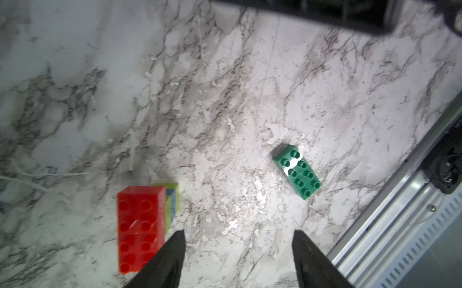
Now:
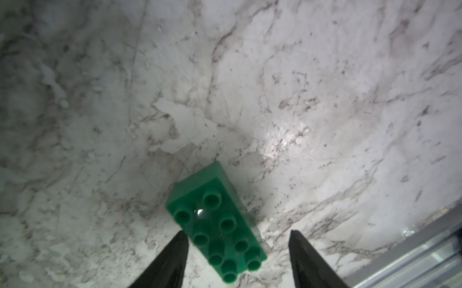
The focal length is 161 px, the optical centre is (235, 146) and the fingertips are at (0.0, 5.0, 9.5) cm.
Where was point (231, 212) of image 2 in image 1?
[303, 160]
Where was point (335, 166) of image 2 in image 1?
[341, 138]
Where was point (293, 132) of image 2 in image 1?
[319, 126]
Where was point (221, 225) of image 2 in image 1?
[302, 166]
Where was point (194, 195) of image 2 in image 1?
[288, 155]
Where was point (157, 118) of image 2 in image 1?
[265, 130]
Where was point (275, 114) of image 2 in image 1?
[310, 120]
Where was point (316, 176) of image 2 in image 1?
[334, 145]
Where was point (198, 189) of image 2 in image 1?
[289, 152]
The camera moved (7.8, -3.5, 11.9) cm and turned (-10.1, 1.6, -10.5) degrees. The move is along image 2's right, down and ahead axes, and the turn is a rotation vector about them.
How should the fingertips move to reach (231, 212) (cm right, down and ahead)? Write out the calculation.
In image 1: (303, 160)
Lens distortion: small
With the camera's turn undone = (303, 160) rotated by (10.1, -1.6, 10.5) degrees = (296, 143)
Shift in y = 143 - 212 = -69 px
Pixels from centre = 143 - 146 = -3 px
Depth = (focal length * move down - pixels from centre * move ahead) / shift = (161 * (-3.5) - (-3) * 11.9) / (-69) = (-563.5 - (-35.7)) / (-69) = -527.8 / (-69) = 7.6 cm
Right of the camera ~ -0.2 cm
Down from the camera ~ 2.9 cm
From the fingertips = (right, down, depth) - fingertips = (-0.2, 2.9, 7.6) - (0.0, 5.0, 9.5) = (-0.2, -2.1, -1.9) cm
If I closed now, would that point be between the fingertips? no
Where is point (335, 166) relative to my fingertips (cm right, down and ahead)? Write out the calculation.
In image 1: (341, 138)
Lens distortion: small
With the camera's turn undone = (341, 138) rotated by (10.1, -1.6, 10.5) degrees = (338, 129)
Shift in y = 129 - 166 = -37 px
Pixels from centre = 129 - 146 = -17 px
Depth = (focal length * move down - pixels from centre * move ahead) / shift = (161 * (-3.5) - (-17) * 11.9) / (-37) = (-563.5 - (-202.3)) / (-37) = -361.2 / (-37) = 9.8 cm
Right of the camera = (x - centre x) * depth / focal length = (335 - 235) * 9.8 / 161 = 6.1 cm
Down from the camera = (y - centre y) * depth / focal length = (166 - 146) * 9.8 / 161 = 1.2 cm
From the fingertips = (right, down, depth) - fingertips = (6.1, 1.2, 9.8) - (0.0, 5.0, 9.5) = (6.1, -3.8, 0.3) cm
If I closed now, would that point be between the fingertips? no
